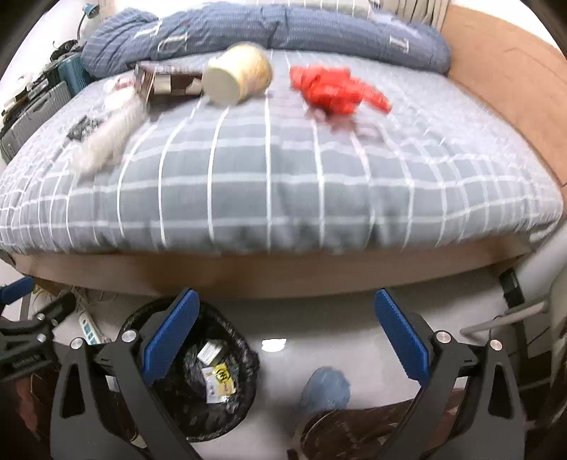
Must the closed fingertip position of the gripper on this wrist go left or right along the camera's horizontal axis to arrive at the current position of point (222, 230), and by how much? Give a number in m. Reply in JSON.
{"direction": "left", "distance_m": 0.056}

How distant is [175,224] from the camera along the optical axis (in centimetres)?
17.1

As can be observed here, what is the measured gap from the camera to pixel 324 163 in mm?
187

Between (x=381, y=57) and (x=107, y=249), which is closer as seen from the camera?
(x=107, y=249)

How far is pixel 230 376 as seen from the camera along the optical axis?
429mm

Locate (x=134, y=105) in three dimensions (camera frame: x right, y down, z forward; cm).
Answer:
(-21.2, -17.3, 20.7)

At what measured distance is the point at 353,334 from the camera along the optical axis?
22.57 inches

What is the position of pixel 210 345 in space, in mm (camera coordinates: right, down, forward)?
(-185, 272, 442)

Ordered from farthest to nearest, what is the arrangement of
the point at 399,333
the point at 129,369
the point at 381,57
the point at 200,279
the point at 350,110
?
the point at 381,57 > the point at 200,279 > the point at 350,110 > the point at 399,333 > the point at 129,369

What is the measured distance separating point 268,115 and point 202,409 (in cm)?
60.9

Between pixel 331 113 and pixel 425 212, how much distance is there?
0.159m

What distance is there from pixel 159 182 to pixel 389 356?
0.698 metres

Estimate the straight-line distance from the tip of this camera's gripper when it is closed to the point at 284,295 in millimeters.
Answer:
247

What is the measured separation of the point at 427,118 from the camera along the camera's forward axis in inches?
11.59

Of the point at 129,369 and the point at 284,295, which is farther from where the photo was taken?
the point at 284,295

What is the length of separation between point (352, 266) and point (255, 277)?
0.435 ft

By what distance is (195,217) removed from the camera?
0.559 feet

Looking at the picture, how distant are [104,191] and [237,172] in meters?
0.145

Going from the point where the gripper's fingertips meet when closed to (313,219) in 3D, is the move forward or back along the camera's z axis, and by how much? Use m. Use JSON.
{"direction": "forward", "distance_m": 0.055}

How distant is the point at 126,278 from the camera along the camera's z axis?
0.282 meters

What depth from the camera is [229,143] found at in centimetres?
18.0

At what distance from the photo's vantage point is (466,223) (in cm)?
20.3

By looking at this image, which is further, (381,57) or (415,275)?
(381,57)

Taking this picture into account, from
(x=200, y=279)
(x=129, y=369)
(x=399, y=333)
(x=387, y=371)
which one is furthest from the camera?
(x=387, y=371)

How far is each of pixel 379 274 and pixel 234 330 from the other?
0.840 feet

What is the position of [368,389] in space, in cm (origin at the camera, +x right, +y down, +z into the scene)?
(23.0, 45.8, 47.5)

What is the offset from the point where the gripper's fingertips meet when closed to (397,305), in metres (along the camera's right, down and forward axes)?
(0.048, -0.002, -0.042)
